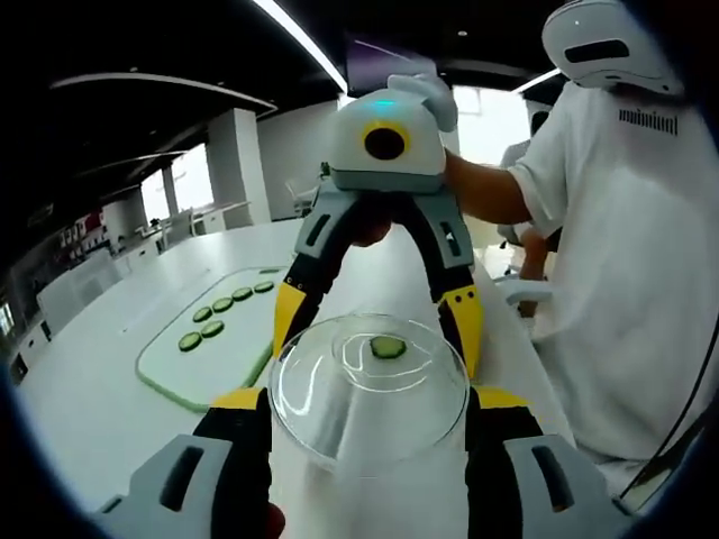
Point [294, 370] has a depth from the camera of 130 mm.
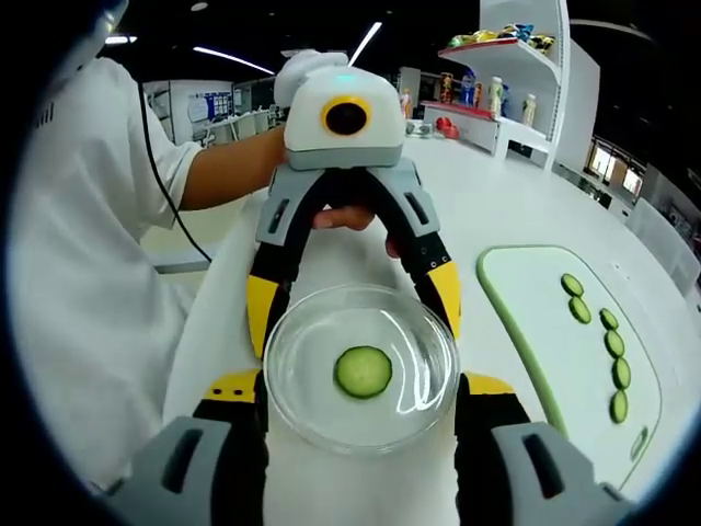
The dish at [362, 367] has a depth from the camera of 122 mm.
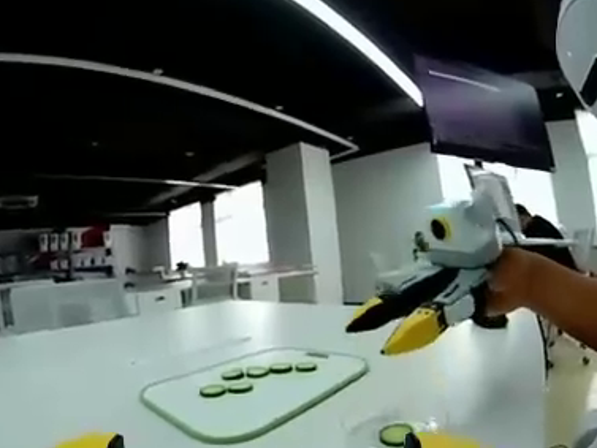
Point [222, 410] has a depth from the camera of 312 mm.
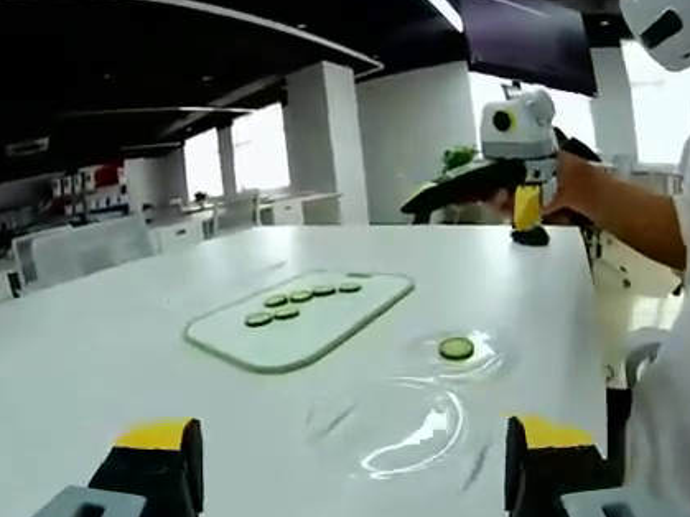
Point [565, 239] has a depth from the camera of 638 mm.
